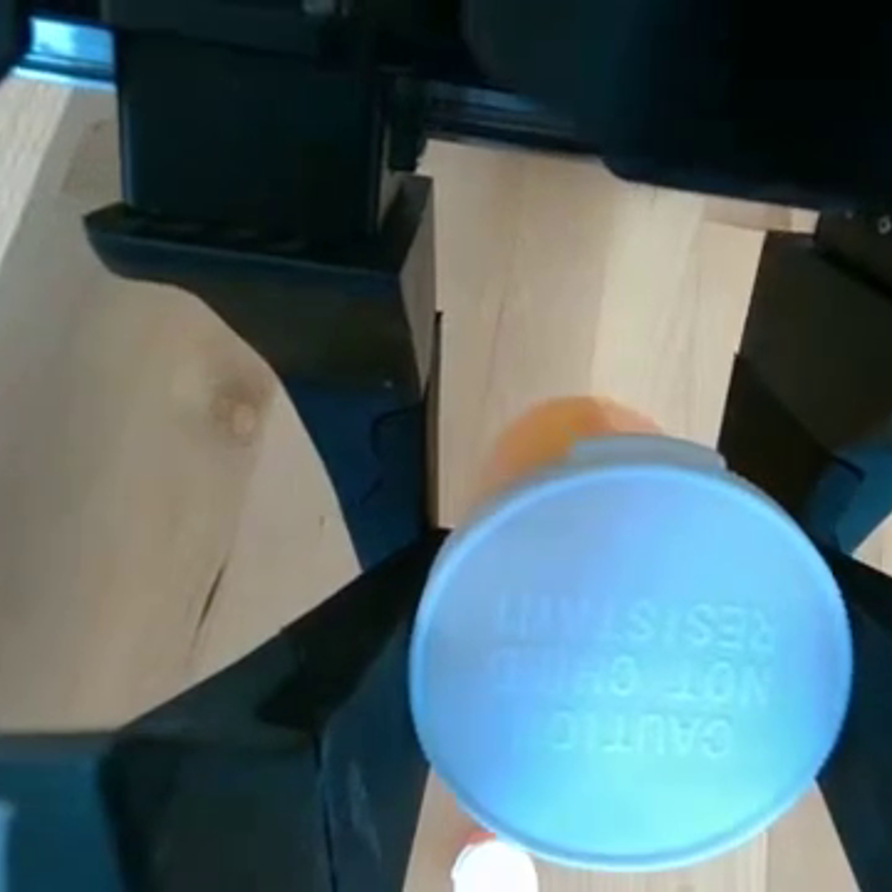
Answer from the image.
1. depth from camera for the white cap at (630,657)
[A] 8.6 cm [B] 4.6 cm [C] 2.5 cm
A
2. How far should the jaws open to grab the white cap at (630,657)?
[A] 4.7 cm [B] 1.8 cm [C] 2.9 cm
A
